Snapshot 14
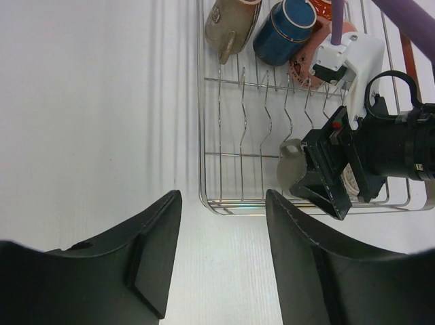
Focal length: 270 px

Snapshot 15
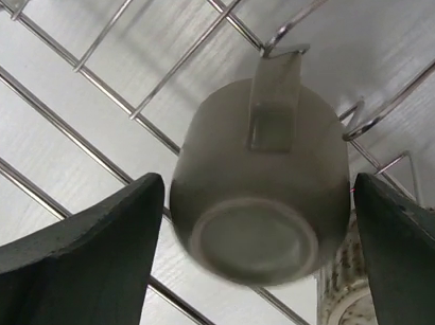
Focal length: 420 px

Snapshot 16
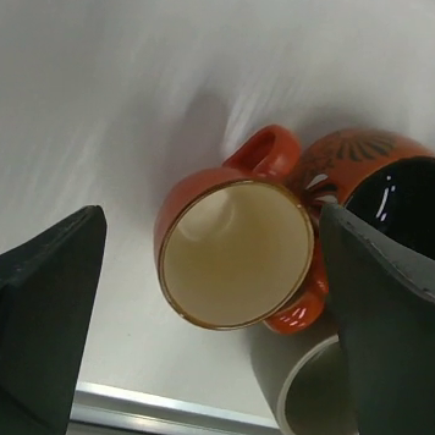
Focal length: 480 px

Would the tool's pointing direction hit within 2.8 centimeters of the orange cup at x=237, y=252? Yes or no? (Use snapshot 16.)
No.

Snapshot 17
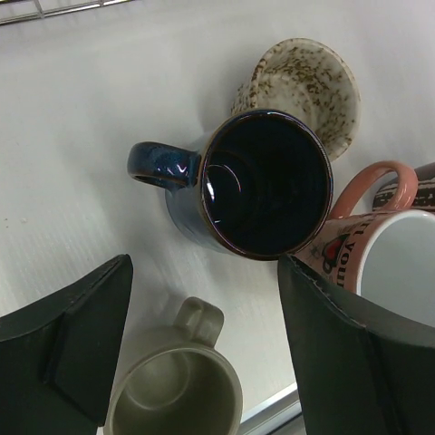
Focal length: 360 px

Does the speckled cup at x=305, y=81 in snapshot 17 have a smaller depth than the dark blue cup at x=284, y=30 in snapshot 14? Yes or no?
Yes.

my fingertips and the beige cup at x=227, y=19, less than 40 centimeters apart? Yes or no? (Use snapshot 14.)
Yes.

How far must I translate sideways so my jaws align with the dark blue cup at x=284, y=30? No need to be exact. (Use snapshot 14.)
8 centimeters right.

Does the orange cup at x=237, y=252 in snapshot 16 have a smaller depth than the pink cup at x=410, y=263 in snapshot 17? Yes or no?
No.

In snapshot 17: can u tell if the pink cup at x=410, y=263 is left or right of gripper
Right.

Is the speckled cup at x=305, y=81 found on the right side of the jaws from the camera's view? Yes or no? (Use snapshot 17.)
Yes.

